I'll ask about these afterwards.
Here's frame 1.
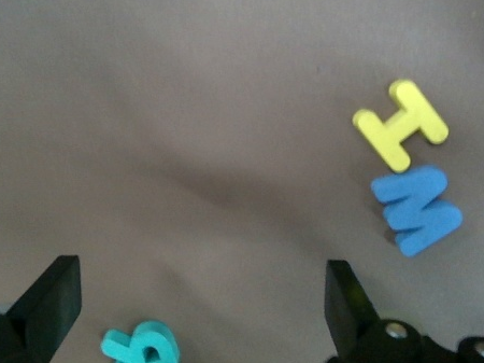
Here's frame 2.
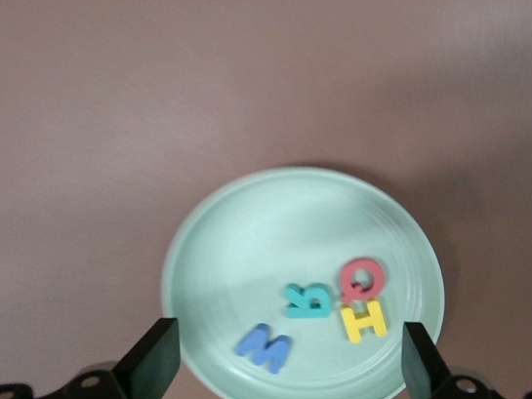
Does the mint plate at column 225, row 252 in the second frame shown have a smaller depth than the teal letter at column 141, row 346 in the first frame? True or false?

False

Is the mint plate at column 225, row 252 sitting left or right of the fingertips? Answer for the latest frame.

Left

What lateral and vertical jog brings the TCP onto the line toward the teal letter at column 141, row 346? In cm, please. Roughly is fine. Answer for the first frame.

Left 3 centimeters / down 5 centimeters

